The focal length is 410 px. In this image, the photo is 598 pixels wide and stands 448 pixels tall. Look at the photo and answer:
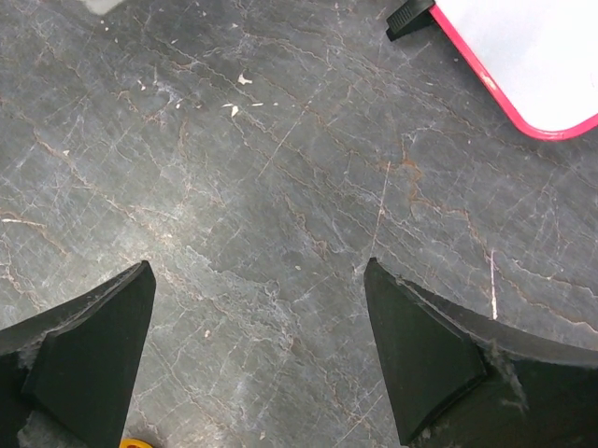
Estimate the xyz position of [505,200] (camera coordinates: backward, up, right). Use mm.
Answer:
(-285, 16, 139)

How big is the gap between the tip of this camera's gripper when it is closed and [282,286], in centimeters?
12.4

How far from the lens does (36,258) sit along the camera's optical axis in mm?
269

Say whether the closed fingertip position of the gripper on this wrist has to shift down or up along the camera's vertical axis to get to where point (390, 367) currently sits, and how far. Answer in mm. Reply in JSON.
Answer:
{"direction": "down", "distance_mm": 25}

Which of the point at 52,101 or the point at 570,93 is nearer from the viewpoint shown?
the point at 570,93

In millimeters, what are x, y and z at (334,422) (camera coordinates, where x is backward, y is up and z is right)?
(-257, -125, 22)

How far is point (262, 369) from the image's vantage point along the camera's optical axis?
261 mm

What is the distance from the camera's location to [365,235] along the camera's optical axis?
278mm

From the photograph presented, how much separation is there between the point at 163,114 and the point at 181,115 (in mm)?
13

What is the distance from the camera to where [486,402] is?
0.230 feet

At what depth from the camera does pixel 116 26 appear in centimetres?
30.2

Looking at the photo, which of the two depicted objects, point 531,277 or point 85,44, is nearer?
point 531,277

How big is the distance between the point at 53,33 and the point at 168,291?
225 millimetres

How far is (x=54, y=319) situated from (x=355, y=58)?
277mm

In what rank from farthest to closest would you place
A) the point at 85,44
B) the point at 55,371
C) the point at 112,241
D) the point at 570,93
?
1. the point at 85,44
2. the point at 112,241
3. the point at 570,93
4. the point at 55,371

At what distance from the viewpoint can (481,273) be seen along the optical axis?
276mm

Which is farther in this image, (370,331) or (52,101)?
(52,101)

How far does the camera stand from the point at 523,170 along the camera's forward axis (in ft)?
0.949

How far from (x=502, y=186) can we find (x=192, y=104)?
22.5 cm

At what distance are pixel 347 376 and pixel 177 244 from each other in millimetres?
143

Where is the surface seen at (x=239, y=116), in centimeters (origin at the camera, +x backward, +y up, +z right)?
(-29.1, 7.8, -4.4)

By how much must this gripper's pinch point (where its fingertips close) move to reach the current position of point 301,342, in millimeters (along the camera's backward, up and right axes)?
(-116, -60, 16)

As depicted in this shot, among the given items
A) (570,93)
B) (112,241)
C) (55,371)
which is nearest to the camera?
(55,371)

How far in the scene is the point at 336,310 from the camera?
0.269 m

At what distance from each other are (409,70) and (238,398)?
0.844 feet

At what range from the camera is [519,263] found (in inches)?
10.94

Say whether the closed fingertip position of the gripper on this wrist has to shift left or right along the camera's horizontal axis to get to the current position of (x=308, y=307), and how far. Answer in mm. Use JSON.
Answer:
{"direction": "right", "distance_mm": 21}
